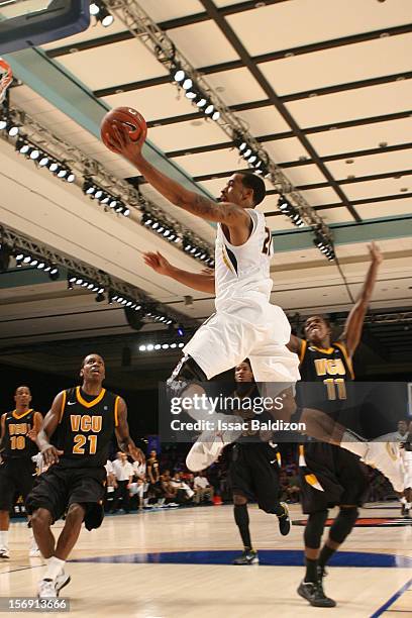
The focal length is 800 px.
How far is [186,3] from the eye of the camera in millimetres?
8844

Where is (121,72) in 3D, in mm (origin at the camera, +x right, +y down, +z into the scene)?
(-1066, -2994, 10156)

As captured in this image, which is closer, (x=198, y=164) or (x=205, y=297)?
(x=198, y=164)

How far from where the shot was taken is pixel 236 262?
12.9 feet

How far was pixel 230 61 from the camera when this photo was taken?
9945 millimetres

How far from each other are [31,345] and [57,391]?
3.43 metres

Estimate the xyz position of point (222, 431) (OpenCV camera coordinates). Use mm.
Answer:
(213, 1571, 10281)

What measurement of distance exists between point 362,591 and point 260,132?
26.5 ft

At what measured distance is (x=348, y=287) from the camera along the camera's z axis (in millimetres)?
19125

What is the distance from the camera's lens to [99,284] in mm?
17719

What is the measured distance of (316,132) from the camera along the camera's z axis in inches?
465

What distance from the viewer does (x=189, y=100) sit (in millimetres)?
10820

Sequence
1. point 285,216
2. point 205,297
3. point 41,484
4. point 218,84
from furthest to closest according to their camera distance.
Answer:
point 205,297, point 285,216, point 218,84, point 41,484

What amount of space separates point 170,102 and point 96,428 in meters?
6.43

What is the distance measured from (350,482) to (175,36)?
6329 mm

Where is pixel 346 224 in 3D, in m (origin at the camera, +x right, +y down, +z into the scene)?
(2.83, -1.69, 16.14)

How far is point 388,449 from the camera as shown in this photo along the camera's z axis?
21.5 feet

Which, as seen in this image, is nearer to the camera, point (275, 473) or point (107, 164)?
point (275, 473)

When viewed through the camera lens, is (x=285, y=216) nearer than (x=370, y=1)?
No

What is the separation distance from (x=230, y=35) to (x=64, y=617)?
698 centimetres

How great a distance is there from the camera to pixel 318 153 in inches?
496

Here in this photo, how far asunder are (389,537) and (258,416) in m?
5.20

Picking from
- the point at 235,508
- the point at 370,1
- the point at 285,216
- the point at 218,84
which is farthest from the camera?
the point at 285,216
